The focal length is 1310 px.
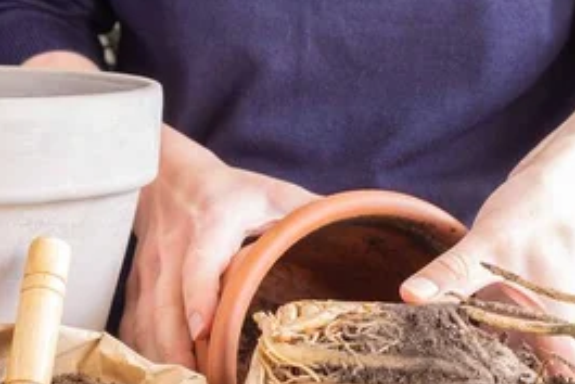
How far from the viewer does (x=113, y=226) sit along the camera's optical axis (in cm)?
64

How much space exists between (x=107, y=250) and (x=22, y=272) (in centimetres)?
5

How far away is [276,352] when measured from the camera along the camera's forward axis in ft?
1.72

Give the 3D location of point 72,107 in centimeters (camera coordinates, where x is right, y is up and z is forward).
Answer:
(-9, 4, 58)

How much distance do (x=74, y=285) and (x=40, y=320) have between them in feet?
0.28

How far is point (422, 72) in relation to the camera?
96 centimetres

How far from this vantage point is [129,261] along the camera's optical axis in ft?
3.38

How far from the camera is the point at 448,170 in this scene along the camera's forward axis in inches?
38.9

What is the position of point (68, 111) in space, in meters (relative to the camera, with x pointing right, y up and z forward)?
(-0.10, 0.03, 0.58)

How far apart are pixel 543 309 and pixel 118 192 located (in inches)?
8.2

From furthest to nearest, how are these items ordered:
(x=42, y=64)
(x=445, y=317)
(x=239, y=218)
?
(x=42, y=64) → (x=239, y=218) → (x=445, y=317)

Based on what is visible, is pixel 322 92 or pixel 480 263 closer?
pixel 480 263

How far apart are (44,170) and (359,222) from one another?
164 millimetres

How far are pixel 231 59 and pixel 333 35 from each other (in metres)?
0.08

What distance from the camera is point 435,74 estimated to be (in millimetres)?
963

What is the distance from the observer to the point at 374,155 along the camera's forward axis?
98cm

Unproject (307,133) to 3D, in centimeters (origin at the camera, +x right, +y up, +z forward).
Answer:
(1, 4, 98)

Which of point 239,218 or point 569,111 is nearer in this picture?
point 239,218

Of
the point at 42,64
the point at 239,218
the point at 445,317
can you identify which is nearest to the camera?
the point at 445,317

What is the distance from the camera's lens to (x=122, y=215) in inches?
25.5

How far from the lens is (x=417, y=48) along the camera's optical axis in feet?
3.14

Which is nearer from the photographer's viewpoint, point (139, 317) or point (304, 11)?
point (139, 317)

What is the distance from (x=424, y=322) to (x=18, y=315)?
6.8 inches
